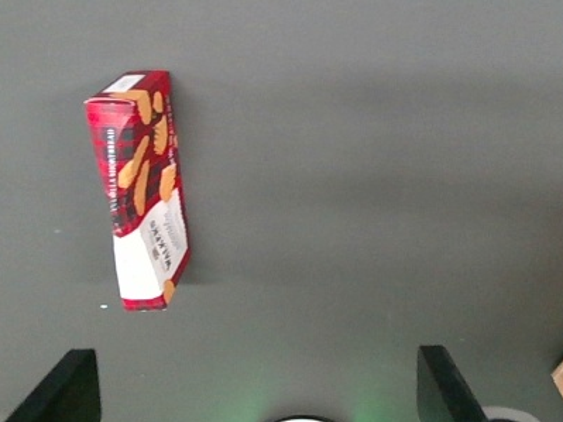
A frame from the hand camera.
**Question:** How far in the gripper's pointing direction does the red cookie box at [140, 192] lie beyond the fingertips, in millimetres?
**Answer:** 345 millimetres

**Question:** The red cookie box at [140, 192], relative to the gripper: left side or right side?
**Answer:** left

